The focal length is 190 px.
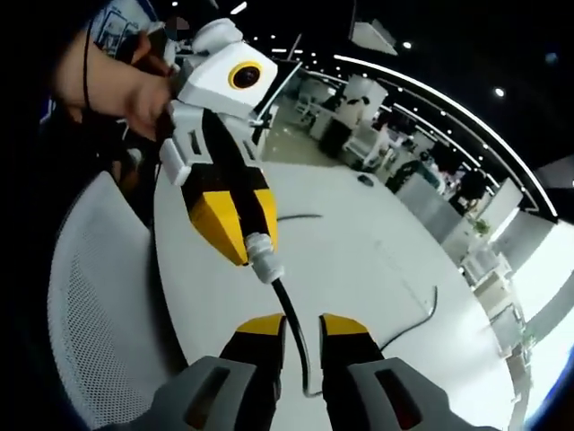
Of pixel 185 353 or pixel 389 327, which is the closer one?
pixel 185 353

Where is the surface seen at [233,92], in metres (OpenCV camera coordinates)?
(-0.052, -0.110, 0.127)

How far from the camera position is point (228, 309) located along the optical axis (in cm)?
27.2

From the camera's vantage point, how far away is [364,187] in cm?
92.3

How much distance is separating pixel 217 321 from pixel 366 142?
294.6cm

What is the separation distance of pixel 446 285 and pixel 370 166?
8.604 feet

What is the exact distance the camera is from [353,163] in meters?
2.82

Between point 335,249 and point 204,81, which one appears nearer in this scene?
point 204,81

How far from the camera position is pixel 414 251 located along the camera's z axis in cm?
66.7

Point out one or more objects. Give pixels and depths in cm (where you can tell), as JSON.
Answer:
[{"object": "cable", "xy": [285, 301]}, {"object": "mesh chair seat", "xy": [100, 297]}, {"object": "gland", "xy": [262, 254], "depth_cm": 11.2}]

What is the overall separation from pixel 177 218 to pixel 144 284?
0.16 meters

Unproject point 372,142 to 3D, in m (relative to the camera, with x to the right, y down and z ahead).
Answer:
(1.159, -1.211, 2.500)

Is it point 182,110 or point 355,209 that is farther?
point 355,209

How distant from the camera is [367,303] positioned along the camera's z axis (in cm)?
39.0

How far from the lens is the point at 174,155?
3.88 inches

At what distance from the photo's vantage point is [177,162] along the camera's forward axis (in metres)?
0.10

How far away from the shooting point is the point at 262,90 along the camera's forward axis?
140mm

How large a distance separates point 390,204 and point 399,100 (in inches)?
227.75
